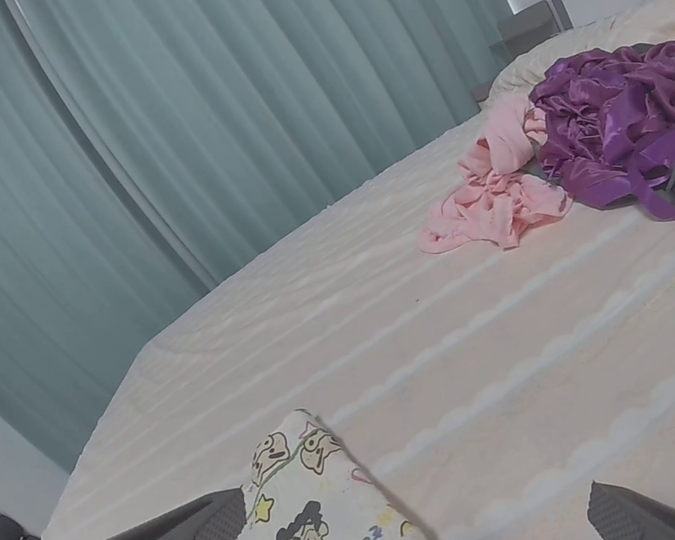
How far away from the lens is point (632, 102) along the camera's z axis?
0.275 metres

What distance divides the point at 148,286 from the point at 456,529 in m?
1.742

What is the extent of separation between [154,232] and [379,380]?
4.955 feet

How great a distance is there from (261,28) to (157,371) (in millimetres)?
1255

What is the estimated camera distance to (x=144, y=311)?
1675 mm

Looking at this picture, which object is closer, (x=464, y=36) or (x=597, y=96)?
(x=597, y=96)

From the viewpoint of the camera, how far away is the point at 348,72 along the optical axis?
1.396m

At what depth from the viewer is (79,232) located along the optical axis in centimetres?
151.4

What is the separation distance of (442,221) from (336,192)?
111.8 cm

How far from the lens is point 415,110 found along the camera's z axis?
1475mm

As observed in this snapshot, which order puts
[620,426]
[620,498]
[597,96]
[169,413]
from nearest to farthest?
[620,498] → [620,426] → [597,96] → [169,413]

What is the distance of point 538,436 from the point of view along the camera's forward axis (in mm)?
173

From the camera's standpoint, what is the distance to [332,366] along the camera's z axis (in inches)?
14.90

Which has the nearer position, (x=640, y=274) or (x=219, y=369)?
(x=640, y=274)

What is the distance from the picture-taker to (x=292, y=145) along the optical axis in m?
1.461

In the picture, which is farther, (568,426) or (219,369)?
(219,369)

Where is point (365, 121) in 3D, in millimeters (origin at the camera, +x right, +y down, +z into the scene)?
(99, -607, 1462)

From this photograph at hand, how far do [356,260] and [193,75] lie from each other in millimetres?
1203

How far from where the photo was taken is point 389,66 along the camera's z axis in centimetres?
140.8

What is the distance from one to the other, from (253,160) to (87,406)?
65.47 inches

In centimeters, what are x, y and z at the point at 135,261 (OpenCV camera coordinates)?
(-90.8, -5.1, 158.4)

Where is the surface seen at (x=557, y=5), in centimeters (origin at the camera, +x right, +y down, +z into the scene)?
(78.2, -105.4, 108.7)

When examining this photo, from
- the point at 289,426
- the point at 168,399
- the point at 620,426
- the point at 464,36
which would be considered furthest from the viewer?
the point at 464,36
